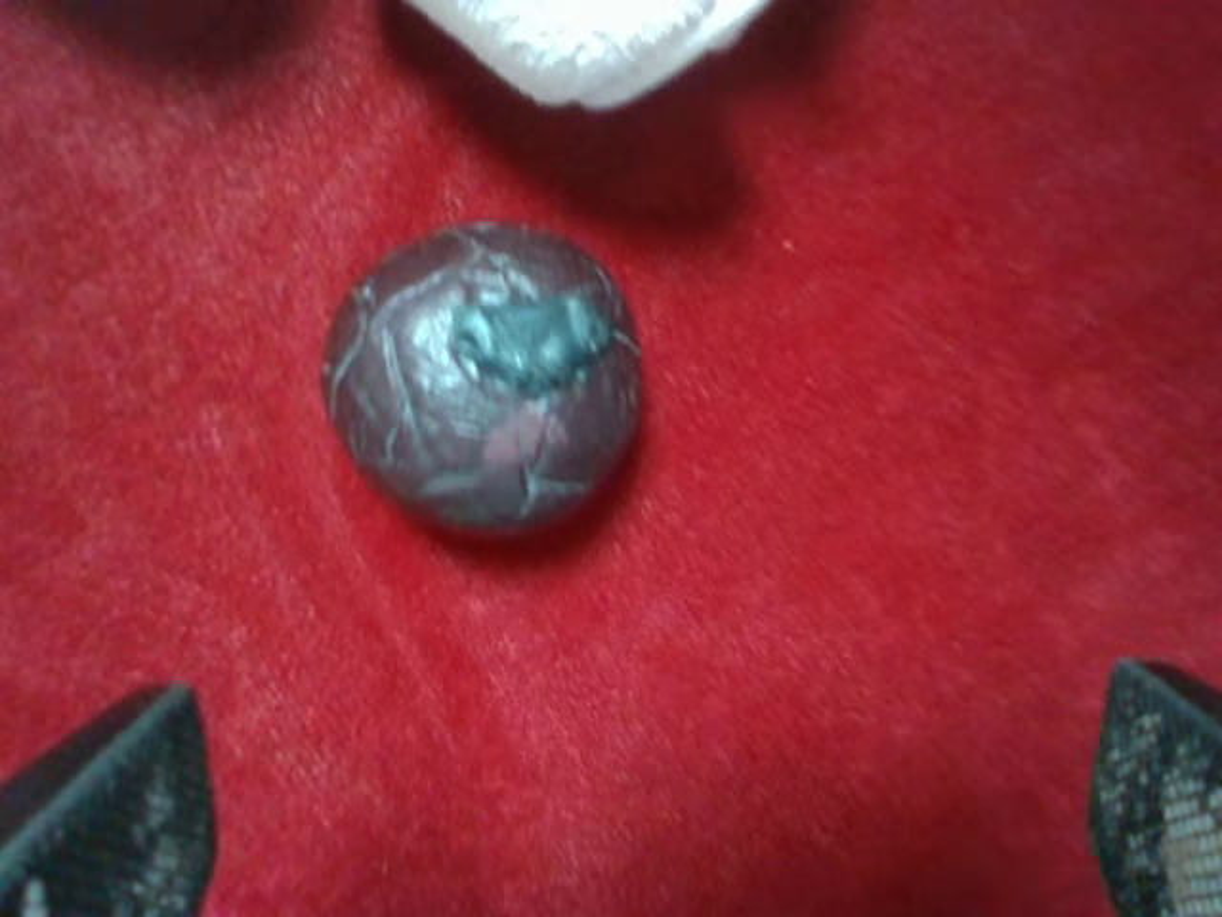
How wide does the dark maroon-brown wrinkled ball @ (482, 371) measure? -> Approximately 58 mm
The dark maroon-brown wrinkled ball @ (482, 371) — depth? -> Approximately 198 mm
